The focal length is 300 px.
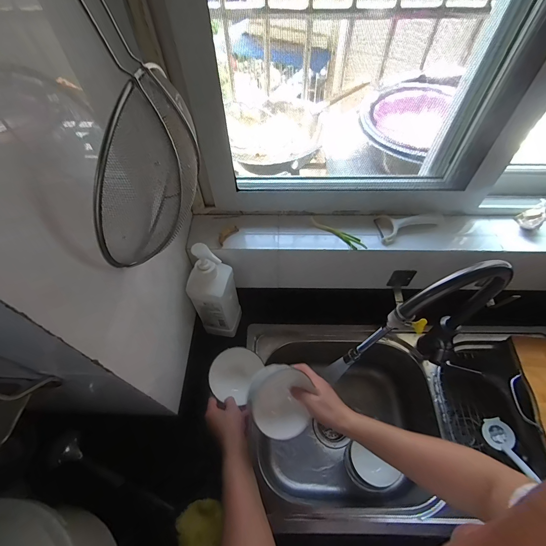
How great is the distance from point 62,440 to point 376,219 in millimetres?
774

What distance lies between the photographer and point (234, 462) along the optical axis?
464 millimetres

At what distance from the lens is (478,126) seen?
51.9 centimetres

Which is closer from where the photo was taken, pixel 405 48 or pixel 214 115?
pixel 214 115

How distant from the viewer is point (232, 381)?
24.16 inches

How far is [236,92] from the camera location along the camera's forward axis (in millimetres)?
897

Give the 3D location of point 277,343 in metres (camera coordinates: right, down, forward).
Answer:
(0.012, 0.180, 0.740)

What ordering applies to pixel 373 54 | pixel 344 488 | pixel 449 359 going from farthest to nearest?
pixel 373 54
pixel 344 488
pixel 449 359

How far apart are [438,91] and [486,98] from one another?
0.394 m

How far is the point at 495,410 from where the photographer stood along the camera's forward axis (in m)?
0.741

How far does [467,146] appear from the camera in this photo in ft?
1.792

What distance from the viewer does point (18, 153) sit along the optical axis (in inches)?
32.19

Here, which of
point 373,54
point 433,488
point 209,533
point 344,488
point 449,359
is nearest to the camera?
point 433,488

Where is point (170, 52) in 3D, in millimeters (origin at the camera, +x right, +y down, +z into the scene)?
(-141, -300, 423)

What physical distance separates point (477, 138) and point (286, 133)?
0.534 metres

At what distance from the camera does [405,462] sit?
0.430 meters

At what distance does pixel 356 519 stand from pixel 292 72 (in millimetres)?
1129

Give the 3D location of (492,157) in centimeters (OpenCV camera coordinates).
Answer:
(39.8, -20.6, 54.5)

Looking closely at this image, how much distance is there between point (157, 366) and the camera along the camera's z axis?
58.2 centimetres

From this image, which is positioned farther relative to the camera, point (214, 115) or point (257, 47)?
point (257, 47)

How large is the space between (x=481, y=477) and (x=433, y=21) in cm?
102.4

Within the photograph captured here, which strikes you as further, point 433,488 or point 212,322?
point 212,322

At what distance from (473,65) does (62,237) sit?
622mm
